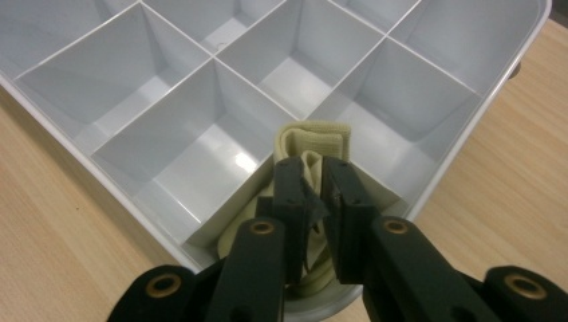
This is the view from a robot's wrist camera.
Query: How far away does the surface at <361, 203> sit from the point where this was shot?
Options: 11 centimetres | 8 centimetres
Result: 8 centimetres
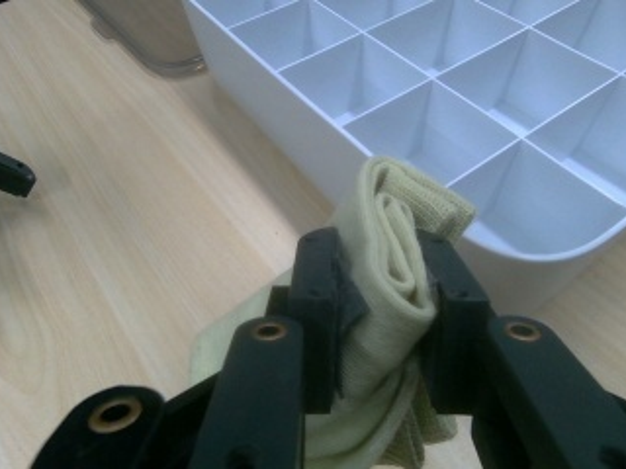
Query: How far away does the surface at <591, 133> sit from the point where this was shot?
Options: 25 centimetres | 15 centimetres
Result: 25 centimetres
